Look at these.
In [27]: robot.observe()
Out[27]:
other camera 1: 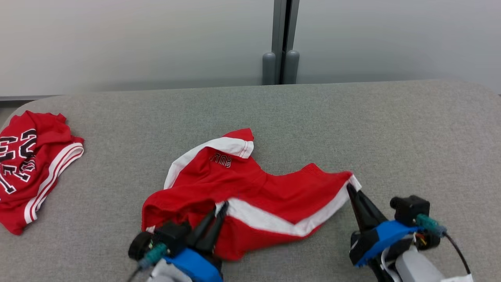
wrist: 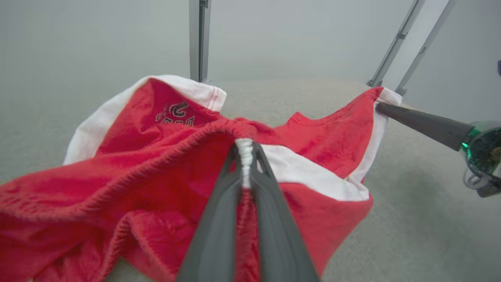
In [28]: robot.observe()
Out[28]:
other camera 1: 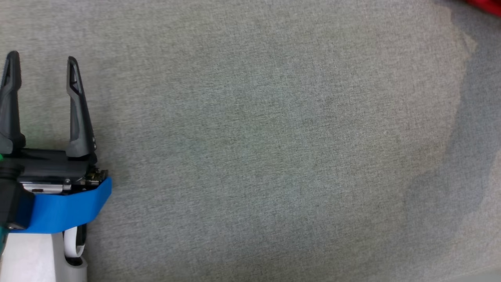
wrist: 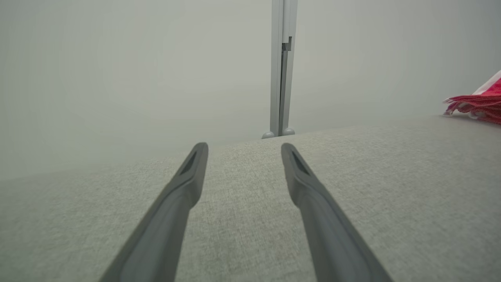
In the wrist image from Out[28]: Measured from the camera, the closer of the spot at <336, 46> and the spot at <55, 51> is the spot at <55, 51>.
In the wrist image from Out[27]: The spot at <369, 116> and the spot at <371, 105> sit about 1.4 cm from each other.
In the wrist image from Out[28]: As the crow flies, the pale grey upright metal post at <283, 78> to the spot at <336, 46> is 17.5 cm.
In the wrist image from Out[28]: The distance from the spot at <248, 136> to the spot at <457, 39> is 81.4 cm.
